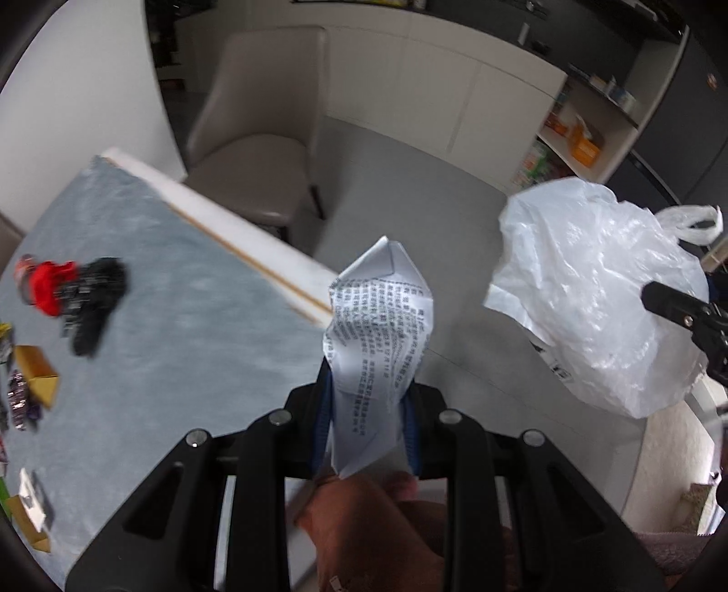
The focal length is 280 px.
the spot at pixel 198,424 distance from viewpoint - 192 mm
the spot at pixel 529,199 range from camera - 124 mm
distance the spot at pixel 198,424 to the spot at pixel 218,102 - 995 mm
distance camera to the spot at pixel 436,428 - 75 mm
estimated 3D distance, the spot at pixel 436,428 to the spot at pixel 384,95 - 1905 mm
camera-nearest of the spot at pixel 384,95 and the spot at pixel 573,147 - the spot at pixel 573,147
